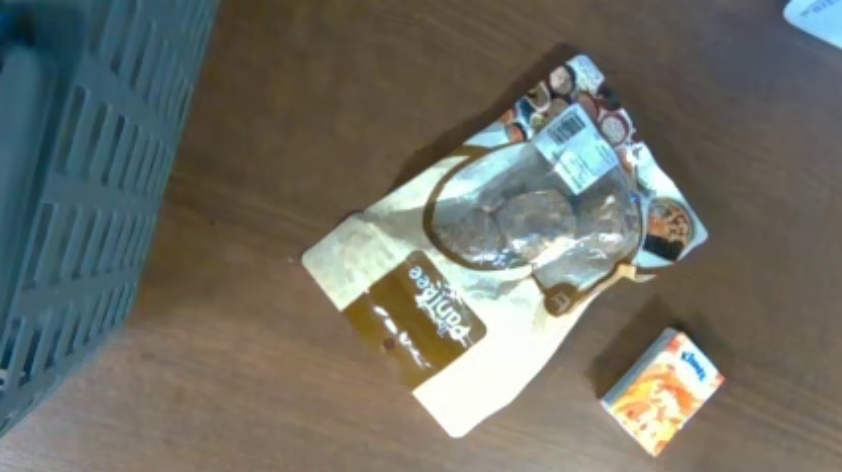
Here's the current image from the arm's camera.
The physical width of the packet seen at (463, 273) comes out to 5 in.
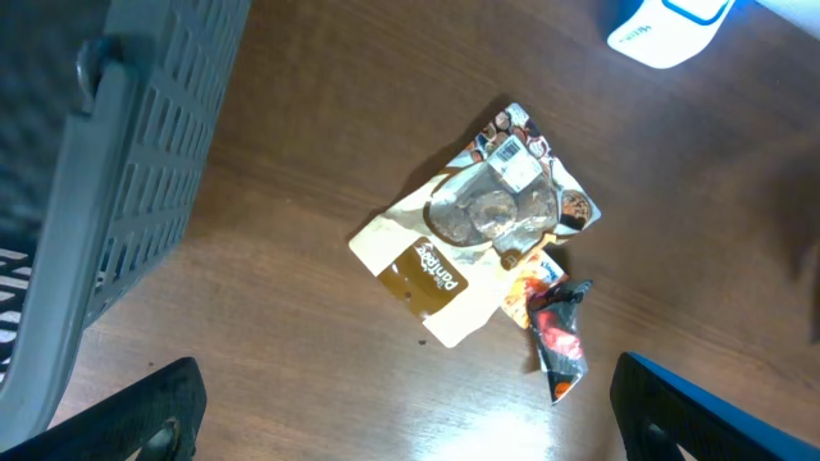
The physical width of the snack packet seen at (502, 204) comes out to 5 in.
